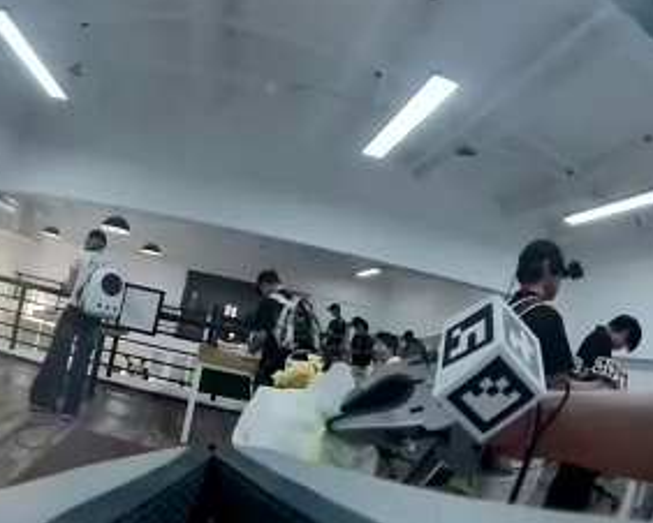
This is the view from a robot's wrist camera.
camera-to-spot at pixel <223, 42> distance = 301 cm
the spot at pixel <533, 183> depth value = 466 cm
foreground pick, the spot at pixel <392, 318> vs the spot at pixel <501, 348> = The spot at pixel <501, 348>
